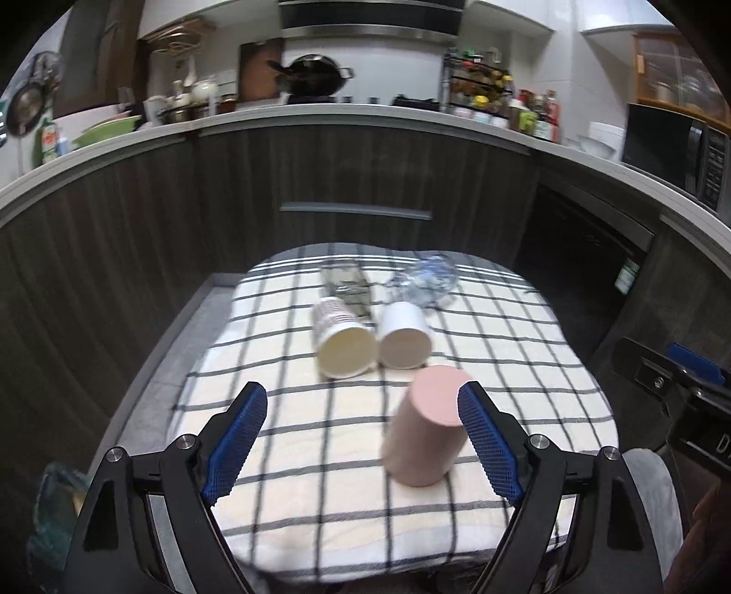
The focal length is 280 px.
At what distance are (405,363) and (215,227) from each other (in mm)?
1111

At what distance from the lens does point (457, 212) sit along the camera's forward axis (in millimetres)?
1010

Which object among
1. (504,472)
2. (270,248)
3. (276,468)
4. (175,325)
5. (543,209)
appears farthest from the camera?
(270,248)

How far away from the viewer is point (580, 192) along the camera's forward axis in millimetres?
610

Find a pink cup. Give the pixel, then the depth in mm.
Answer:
(427, 427), 177 mm

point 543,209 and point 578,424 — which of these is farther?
point 543,209

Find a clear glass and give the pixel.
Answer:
(346, 286)

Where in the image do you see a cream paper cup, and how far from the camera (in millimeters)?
[342,341], 302 millimeters

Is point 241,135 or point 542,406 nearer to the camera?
point 542,406

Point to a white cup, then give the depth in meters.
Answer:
(404, 336), 0.317 meters

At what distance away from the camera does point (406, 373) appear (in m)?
0.341

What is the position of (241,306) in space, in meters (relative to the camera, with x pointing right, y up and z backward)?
(-0.196, 0.007, -0.426)

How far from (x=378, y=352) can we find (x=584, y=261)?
2.374ft

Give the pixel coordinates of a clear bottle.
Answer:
(425, 279)

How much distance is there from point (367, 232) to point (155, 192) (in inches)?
32.71

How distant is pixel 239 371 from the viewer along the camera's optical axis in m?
0.323

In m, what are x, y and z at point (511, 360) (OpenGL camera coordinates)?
(0.218, -0.072, -0.365)

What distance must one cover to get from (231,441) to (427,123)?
1.044 m

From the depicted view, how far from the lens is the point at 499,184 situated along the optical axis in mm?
919

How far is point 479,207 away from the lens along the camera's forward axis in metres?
0.988

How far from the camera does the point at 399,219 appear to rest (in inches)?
41.19

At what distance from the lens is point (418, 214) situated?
1028 mm
